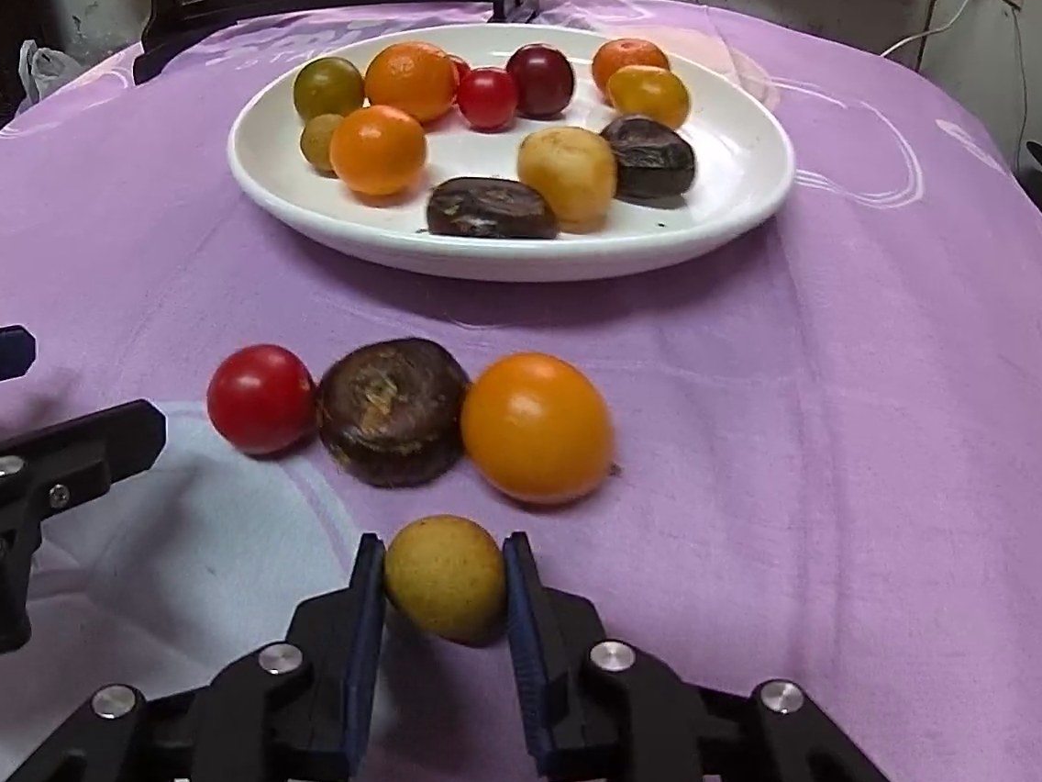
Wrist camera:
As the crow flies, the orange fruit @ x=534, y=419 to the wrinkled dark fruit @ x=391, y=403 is 3.8 centimeters.
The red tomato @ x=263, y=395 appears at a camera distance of 14.1 centimeters.
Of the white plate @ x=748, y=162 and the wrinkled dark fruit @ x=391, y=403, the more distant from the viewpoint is the white plate.
